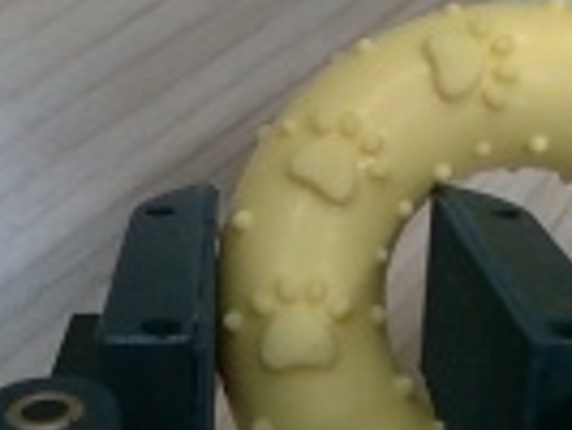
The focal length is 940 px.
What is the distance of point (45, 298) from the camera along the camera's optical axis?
0.147 meters

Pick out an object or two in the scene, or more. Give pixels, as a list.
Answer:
- yellow ring [298, 328]

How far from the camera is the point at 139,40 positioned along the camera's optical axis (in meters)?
0.161

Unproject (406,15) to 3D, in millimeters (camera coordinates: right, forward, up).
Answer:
(21, 168, 36)

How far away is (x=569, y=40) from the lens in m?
0.087

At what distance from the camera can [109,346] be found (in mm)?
72

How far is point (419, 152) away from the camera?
86mm

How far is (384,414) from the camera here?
0.081 m

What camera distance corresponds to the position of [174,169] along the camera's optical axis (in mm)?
155

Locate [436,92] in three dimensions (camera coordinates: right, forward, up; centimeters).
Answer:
(1.3, 8.5, 1.1)

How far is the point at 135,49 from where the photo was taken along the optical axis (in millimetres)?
160
